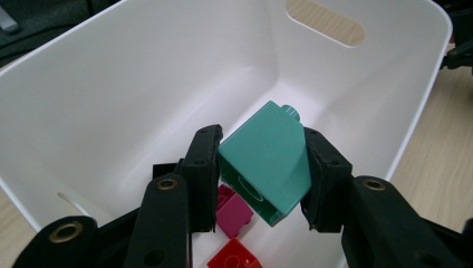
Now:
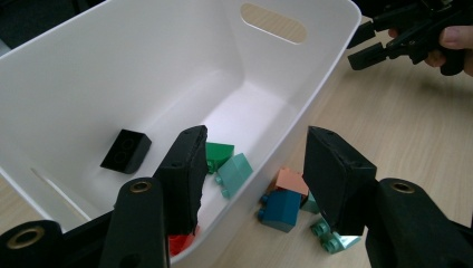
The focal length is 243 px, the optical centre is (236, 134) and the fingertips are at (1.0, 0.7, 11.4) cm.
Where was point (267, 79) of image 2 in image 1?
[304, 81]
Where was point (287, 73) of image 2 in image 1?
[331, 77]
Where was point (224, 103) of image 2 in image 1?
[254, 105]
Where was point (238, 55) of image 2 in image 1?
[274, 52]
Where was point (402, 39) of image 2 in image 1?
[466, 49]
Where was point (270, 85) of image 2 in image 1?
[308, 88]
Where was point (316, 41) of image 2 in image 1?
[375, 46]
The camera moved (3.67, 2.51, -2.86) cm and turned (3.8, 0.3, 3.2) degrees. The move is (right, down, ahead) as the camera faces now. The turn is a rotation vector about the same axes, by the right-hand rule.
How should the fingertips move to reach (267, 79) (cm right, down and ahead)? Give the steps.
In image 1: (304, 81)
Lens distortion: small
Without the rotation = (304, 81) rotated by (-3.8, -0.3, -3.2) degrees = (299, 94)
Disparity in x = 299 − 267 = 32 px
Pixels from centre = 299 − 236 = 63 px
Depth = (focal length × move right − pixels from centre × move ahead) / disparity = (243 × 3.67 − 63 × (-2.86)) / 32 = (891.81 − (-180.18)) / 32 = 1071.99 / 32 = 33.5 cm
Right of the camera = (x − centre x) × depth / focal length = (267 − 236) × 33.5 / 243 = 4.3 cm
Down from the camera = (y − centre y) × depth / focal length = (79 − 134) × 33.5 / 243 = -7.6 cm
Offset = (right, down, depth) − fingertips = (4.3, -7.6, 33.5) − (1.0, 0.7, 11.4) = (3.3, -8.3, 22.1) cm
Would closing now pinch that exact spot? no
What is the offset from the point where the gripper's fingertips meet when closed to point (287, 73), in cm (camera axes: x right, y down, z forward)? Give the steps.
In image 1: (331, 77)
Lens distortion: small
Without the rotation = (331, 77) rotated by (-3.8, -0.3, -3.2) degrees = (325, 89)
Disparity in x = 325 − 287 = 38 px
Pixels from centre = 325 − 236 = 89 px
Depth = (focal length × move right − pixels from centre × move ahead) / disparity = (243 × 3.67 − 89 × (-2.86)) / 38 = (891.81 − (-254.54)) / 38 = 1146.35 / 38 = 30.2 cm
Right of the camera = (x − centre x) × depth / focal length = (287 − 236) × 30.2 / 243 = 6.3 cm
Down from the camera = (y − centre y) × depth / focal length = (73 − 134) × 30.2 / 243 = -7.6 cm
Offset = (right, down, depth) − fingertips = (6.3, -7.6, 30.2) − (1.0, 0.7, 11.4) = (5.3, -8.3, 18.8) cm
Would closing now pinch that exact spot? no
